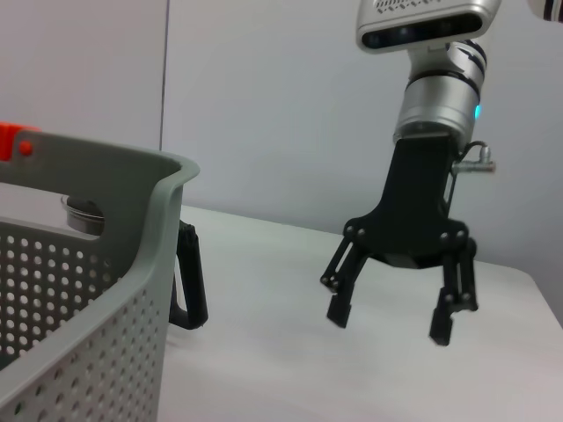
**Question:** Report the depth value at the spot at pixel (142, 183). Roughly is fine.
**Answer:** ~32 centimetres

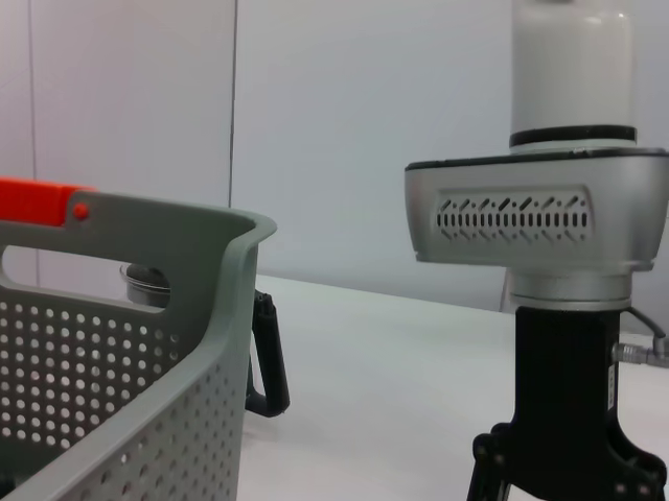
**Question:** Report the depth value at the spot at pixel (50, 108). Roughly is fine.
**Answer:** ~58 centimetres

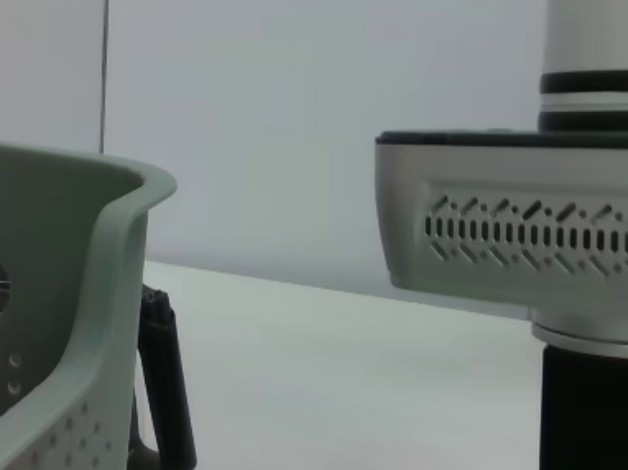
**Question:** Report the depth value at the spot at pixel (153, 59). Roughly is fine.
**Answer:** ~86 centimetres

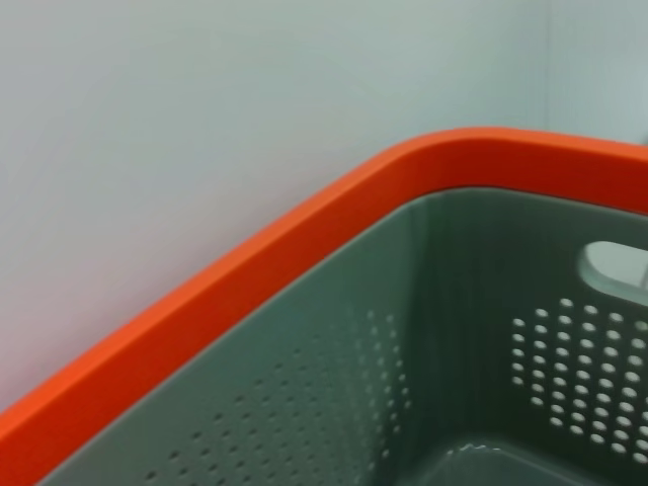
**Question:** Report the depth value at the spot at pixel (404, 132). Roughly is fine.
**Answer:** ~32 centimetres

